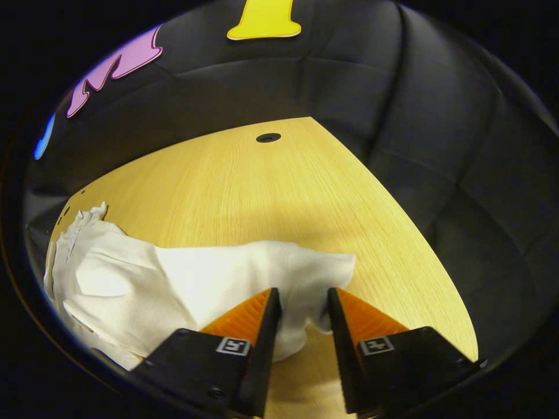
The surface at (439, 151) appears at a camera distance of 12 inches.
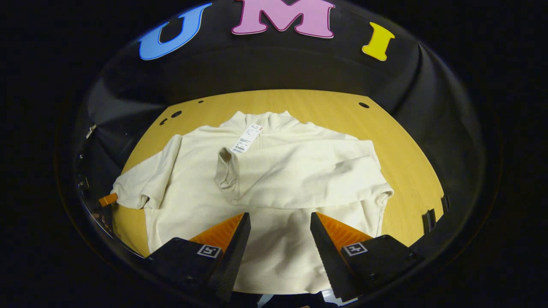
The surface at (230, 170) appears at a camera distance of 9 inches.
